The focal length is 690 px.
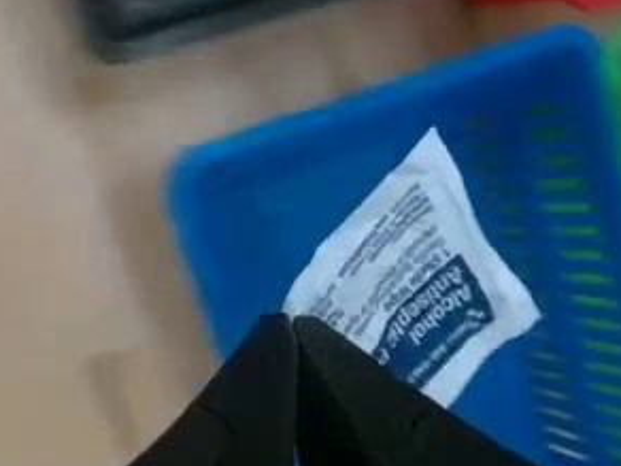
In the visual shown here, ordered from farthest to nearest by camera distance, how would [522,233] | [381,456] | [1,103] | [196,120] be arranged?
1. [522,233]
2. [196,120]
3. [1,103]
4. [381,456]

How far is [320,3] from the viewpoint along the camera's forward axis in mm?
158

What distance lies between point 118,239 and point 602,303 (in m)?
0.138

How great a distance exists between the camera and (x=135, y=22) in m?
0.190

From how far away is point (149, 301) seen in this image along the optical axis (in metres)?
0.200

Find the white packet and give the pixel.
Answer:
(415, 277)

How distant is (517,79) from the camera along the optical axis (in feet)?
0.608

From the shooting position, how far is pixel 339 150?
0.207 meters

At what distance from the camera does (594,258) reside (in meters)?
0.201

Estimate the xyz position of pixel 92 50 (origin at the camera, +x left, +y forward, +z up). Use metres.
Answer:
(0.061, 0.187, 0.051)

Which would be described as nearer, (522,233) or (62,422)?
(62,422)

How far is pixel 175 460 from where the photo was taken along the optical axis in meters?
0.062

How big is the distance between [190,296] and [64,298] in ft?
0.120

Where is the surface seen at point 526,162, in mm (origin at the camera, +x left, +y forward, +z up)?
(-62, 209, 20)

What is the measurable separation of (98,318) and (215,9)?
0.095 m

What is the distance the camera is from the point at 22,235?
0.608ft

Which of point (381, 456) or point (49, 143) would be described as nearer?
point (381, 456)

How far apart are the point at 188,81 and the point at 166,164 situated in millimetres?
25
